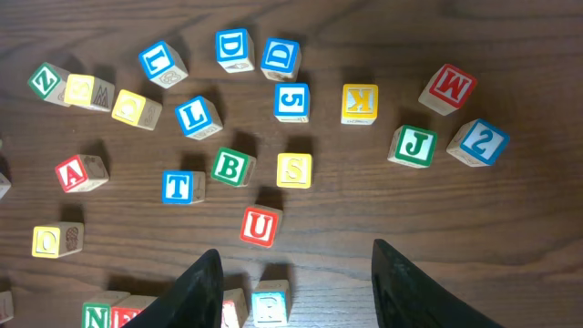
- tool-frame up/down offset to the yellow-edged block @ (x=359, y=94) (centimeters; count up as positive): +2
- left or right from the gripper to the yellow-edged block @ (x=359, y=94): right
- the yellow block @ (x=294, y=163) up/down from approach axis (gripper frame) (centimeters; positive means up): -4
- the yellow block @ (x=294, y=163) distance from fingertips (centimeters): 17
